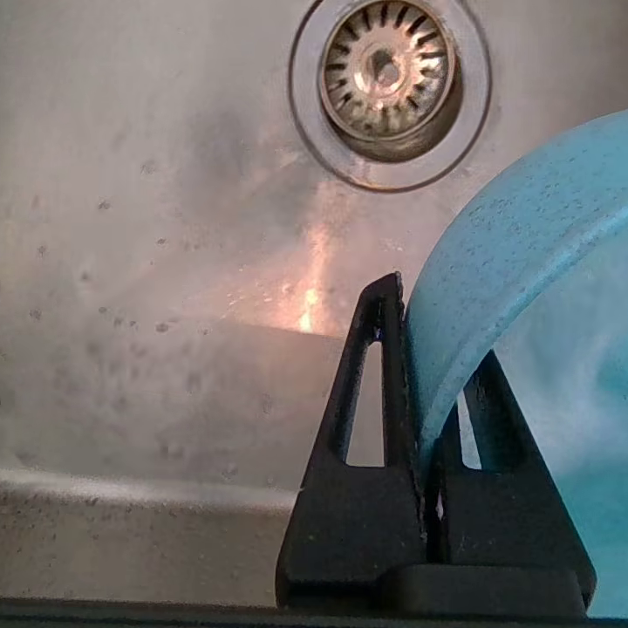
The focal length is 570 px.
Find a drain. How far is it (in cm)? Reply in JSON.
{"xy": [390, 103], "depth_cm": 31.9}
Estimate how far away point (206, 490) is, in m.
0.36
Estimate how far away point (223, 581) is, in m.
0.32
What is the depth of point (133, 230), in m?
0.31
